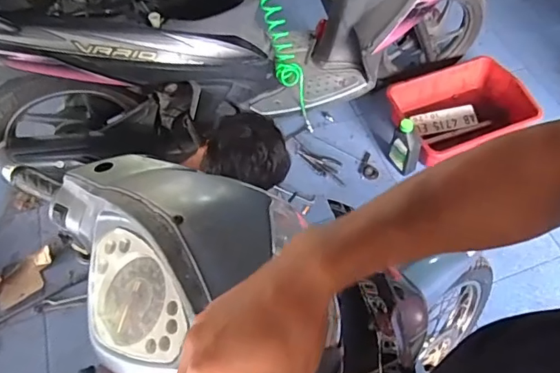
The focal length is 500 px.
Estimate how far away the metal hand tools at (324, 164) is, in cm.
187.4
